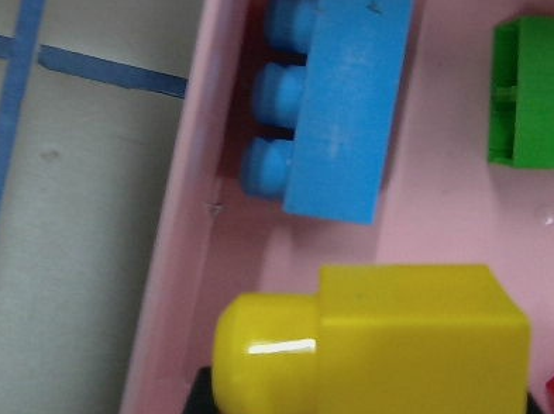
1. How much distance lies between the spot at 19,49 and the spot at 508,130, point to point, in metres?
0.207 m
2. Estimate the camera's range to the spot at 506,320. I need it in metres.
0.124 m
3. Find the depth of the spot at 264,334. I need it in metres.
0.135 m
